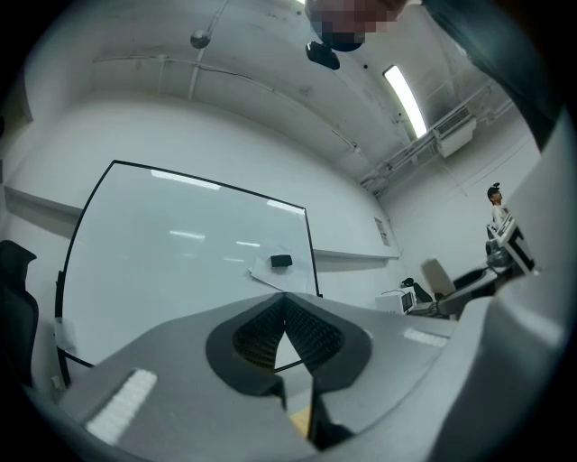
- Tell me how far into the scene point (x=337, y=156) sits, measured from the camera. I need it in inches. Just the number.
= 86.6
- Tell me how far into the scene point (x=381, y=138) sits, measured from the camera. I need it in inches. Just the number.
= 77.9
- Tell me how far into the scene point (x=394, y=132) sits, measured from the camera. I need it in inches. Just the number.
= 71.7
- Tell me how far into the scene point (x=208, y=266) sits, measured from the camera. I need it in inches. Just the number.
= 19.0
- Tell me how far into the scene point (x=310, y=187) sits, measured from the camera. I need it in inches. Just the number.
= 58.6
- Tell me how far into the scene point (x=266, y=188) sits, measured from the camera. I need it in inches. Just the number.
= 42.9
